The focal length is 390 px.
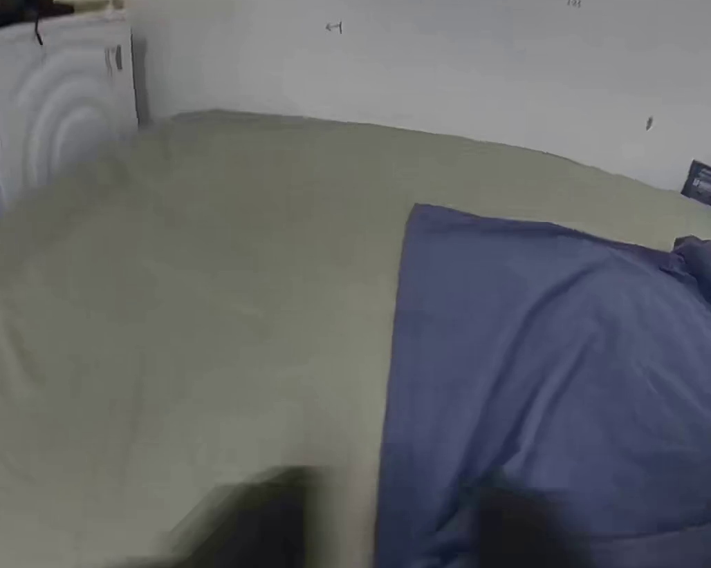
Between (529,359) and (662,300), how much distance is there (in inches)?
10.09

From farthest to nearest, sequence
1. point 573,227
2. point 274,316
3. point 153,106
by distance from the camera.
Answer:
point 153,106 → point 573,227 → point 274,316

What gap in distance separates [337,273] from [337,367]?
126 mm

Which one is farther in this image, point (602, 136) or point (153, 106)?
point (153, 106)

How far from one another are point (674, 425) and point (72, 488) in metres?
0.494

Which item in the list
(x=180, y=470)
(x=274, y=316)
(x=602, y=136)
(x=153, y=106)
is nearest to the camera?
(x=180, y=470)

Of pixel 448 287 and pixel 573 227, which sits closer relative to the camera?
pixel 448 287

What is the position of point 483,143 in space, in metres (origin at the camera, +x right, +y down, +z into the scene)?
(0.347, -0.397, 1.011)

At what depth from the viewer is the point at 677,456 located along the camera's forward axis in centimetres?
23.7

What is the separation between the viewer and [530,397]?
0.292 m

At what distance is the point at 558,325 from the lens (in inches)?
14.30

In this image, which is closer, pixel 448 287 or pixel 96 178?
pixel 448 287

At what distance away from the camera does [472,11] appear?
0.880 metres

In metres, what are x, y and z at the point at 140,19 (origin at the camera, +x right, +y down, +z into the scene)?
(-0.722, -0.875, 0.985)

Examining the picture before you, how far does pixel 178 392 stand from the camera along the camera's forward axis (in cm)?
27.9

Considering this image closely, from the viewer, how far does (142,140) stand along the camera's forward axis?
0.812 metres

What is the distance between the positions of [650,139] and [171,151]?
1338 mm

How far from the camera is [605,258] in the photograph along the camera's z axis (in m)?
0.461

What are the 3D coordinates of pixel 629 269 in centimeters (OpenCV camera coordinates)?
(36.8, -2.6, 44.5)

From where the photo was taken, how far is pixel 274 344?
0.325 m

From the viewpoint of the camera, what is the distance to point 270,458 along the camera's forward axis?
0.242 m

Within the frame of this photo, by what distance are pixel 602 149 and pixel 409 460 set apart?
47.11 inches

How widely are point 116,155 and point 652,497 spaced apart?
1018 mm
